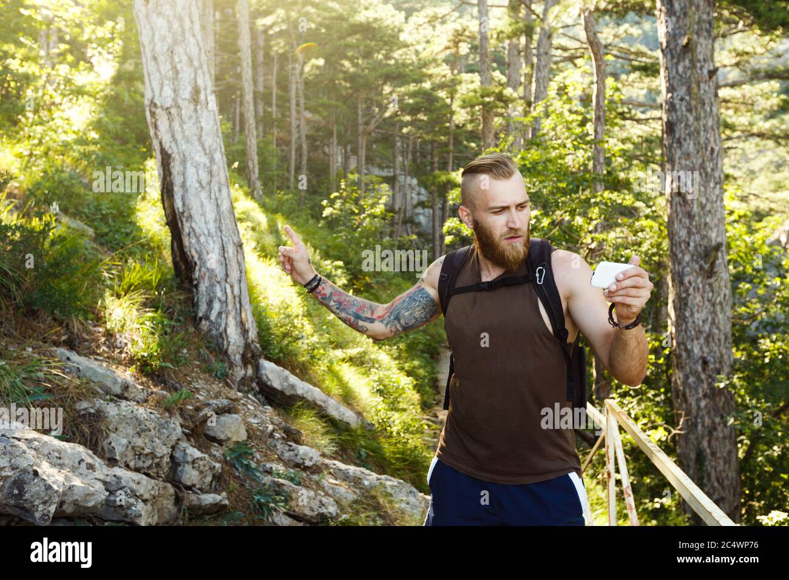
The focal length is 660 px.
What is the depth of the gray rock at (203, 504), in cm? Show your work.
Endpoints: (182, 501), (228, 504)
Real size ≈ 33.5 cm
Size in pixels = √((228 − 182)² + (504 − 501)²) = 46 px
Distance from the camera = focal length × real size / size in pixels = 660 × 33.5 / 46 = 480.7 cm
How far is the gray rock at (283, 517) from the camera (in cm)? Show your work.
Endpoints: (266, 517), (303, 522)
Real size ≈ 29.1 cm
Size in pixels = √((303 − 266)² + (522 − 517)²) = 37 px
Distance from the camera = focal length × real size / size in pixels = 660 × 29.1 / 37 = 519.1 cm
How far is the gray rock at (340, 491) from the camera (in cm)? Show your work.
Endpoints: (321, 479), (354, 501)
Real size ≈ 36.4 cm
Size in pixels = √((354 − 321)² + (501 − 479)²) = 40 px
Distance from the camera = focal length × real size / size in pixels = 660 × 36.4 / 40 = 600.6 cm
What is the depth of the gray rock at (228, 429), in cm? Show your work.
Endpoints: (203, 431), (247, 431)
Real size ≈ 38.9 cm
Size in pixels = 247 − 203 = 44 px
Distance from the camera = focal length × real size / size in pixels = 660 × 38.9 / 44 = 583.5 cm
